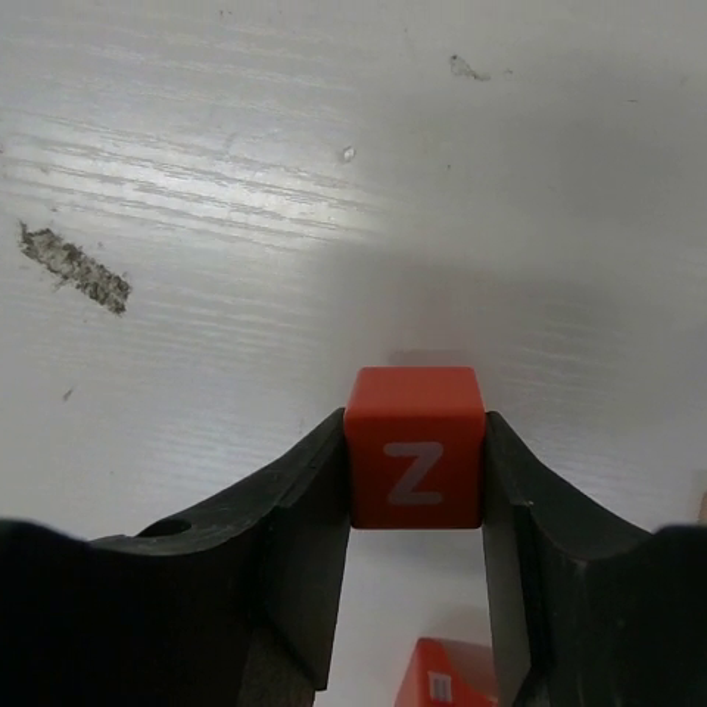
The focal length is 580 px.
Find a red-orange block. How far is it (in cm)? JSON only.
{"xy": [416, 420], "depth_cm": 12.2}
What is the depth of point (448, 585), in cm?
18.6
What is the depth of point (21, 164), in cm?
14.4
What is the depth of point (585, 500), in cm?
8.9
